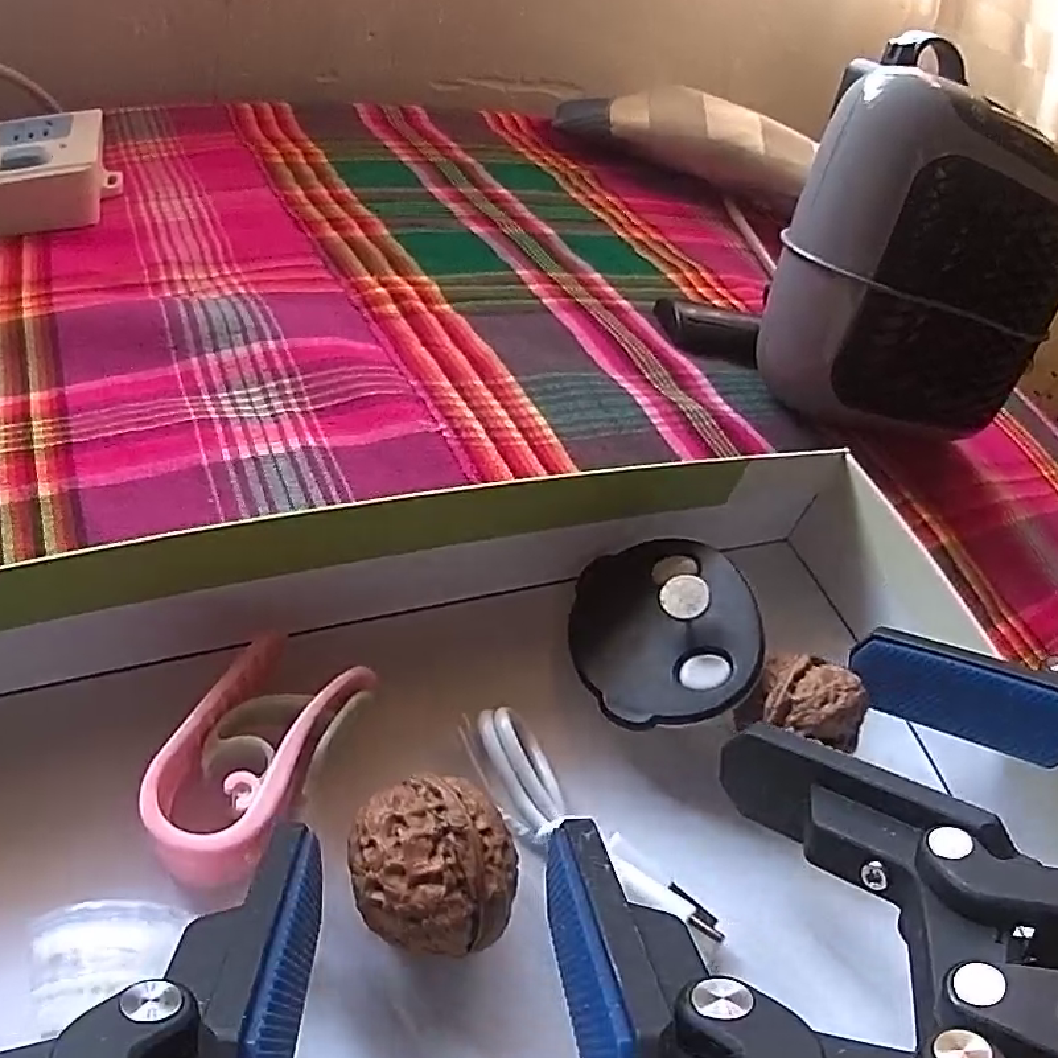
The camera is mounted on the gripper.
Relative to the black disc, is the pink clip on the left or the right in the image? left
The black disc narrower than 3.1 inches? Yes.
